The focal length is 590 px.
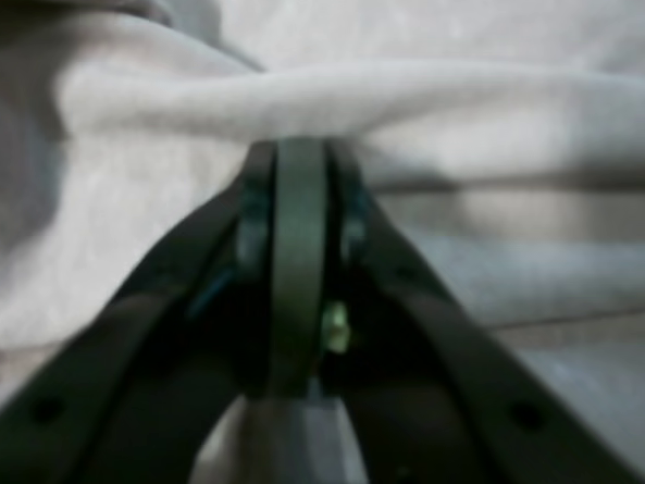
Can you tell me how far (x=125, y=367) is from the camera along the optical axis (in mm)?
68

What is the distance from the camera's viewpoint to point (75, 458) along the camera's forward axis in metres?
0.057

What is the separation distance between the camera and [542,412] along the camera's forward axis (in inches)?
2.54

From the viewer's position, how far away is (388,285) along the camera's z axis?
3.31 inches

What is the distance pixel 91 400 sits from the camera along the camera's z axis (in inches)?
2.50

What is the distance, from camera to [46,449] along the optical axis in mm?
58

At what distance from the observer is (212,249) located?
0.090m

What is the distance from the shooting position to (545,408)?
65 millimetres
